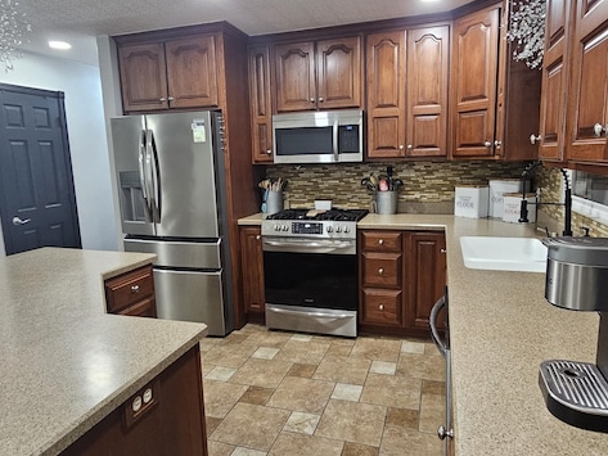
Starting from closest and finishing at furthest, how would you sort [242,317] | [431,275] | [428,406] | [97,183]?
[428,406] < [431,275] < [242,317] < [97,183]

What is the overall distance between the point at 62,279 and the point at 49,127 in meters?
2.83

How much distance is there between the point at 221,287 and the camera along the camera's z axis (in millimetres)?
3137

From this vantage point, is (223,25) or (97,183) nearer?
(223,25)

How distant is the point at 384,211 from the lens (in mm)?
3284

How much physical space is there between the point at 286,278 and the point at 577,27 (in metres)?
2.45

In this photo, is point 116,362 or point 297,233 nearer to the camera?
point 116,362

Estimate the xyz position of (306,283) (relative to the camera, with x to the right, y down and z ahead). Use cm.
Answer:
(2, 43, 310)

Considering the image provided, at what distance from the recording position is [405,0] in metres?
2.53

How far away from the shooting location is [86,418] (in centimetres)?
86

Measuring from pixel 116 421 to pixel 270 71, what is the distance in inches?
112

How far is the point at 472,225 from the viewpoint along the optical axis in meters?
2.74

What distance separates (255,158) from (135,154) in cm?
95

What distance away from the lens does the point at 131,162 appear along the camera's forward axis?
125 inches

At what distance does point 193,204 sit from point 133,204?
578 millimetres

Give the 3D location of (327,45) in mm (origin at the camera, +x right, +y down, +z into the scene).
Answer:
(182, -1429, 3054)

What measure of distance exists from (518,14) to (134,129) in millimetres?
2708

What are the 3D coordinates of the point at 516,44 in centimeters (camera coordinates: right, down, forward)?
(128, -111, 233)

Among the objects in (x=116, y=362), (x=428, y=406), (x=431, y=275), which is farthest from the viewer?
(x=431, y=275)

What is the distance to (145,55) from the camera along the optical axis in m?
3.14

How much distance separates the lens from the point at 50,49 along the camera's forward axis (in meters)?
3.59

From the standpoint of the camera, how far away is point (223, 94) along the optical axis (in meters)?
2.96

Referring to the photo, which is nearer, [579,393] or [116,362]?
[579,393]
